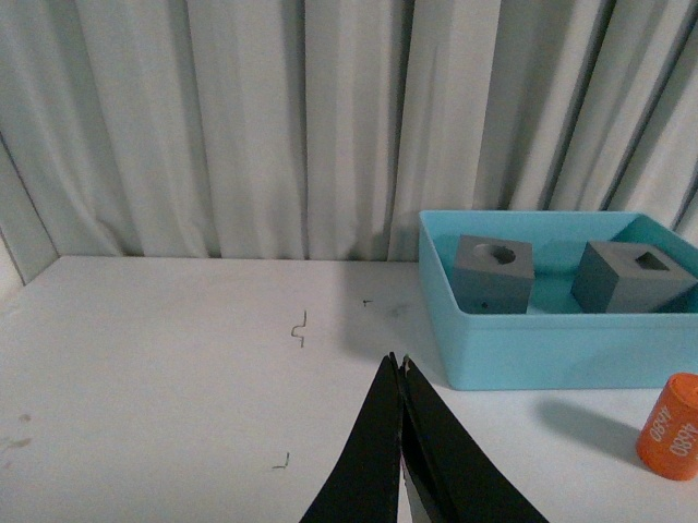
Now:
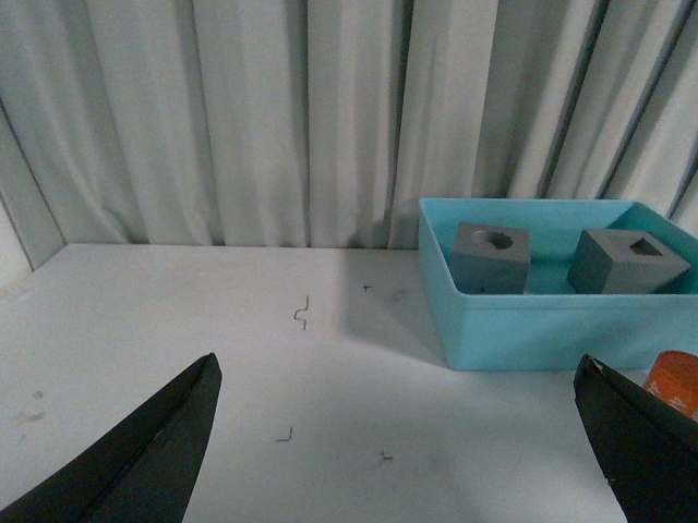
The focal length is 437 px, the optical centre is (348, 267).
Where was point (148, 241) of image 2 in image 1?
[143, 253]
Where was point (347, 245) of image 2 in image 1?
[346, 258]
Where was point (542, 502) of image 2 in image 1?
out of view
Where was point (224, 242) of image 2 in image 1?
[220, 254]
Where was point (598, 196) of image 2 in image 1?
[602, 207]
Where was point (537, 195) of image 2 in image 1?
[540, 206]
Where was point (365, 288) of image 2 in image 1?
[365, 302]
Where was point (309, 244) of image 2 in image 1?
[307, 256]
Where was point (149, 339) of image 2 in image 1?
[142, 357]
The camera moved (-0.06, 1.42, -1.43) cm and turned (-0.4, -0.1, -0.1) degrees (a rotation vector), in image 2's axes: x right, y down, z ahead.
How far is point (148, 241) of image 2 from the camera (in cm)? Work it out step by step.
In image 1: (143, 253)
Lens distortion: small
Corrected for the turn = (143, 253) rotated by (0.4, 0.1, 0.1) degrees = (144, 250)
Parallax in y = 250 − 241 = 9 px, too small to triangulate
Depth ≈ 67.6 cm
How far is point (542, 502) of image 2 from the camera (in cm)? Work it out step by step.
In image 1: out of view, so can't triangulate
Depth ≈ 33.9 cm
